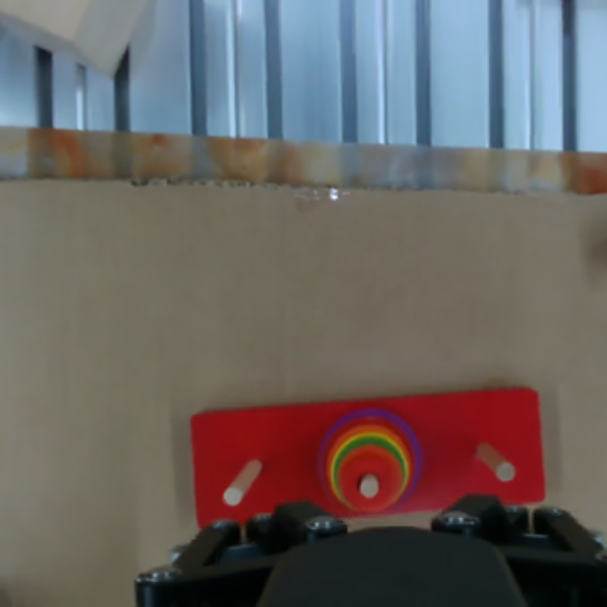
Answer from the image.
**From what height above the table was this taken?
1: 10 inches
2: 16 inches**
2

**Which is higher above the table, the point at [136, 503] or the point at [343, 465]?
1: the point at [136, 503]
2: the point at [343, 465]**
2

